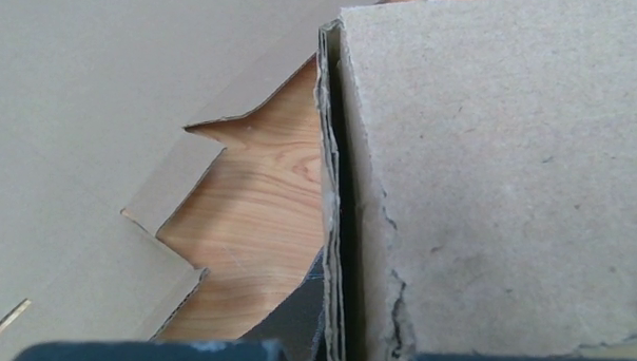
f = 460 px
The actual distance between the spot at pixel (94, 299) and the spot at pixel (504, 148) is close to 0.218 m.
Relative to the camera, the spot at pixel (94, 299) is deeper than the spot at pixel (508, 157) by 0.143 m.
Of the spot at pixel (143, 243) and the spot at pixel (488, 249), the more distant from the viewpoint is the spot at pixel (143, 243).
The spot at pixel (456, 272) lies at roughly 0.078 m from the camera.
